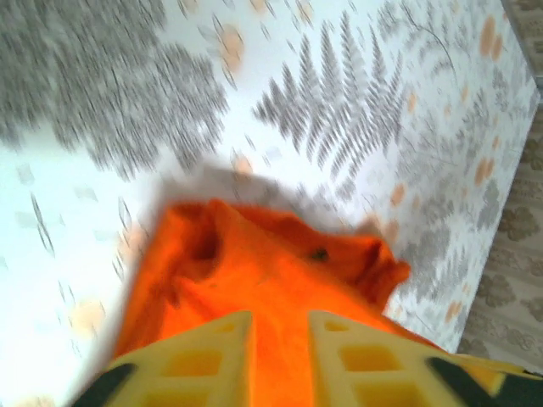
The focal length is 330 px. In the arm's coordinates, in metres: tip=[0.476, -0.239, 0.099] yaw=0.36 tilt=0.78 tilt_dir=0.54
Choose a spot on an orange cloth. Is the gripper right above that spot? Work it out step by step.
Orange cloth: at (219, 259)
Where the gripper would land: (161, 245)
Gap right in the image: about 0.018 m
Gap up in the image: about -0.007 m
Image right, in the arm's axes = (cos(yaw), sin(yaw)) = (cos(0.36), sin(0.36)) = (0.936, 0.352)
Image up, in the arm's axes = (-sin(yaw), cos(yaw)) = (-0.352, 0.936)
Move = gap right * image right + gap up * image up = 0.018 * (0.936, 0.352) + (-0.007) * (-0.352, 0.936) = (0.019, 0.000) m
Target = tip + move = (0.476, -0.239) + (0.019, 0.000) = (0.495, -0.239) m
Distance to move = sqrt(0.019^2 + 0.000^2) = 0.019 m
Lined up (within 0.02 m)? 0.019 < 0.02, so yes
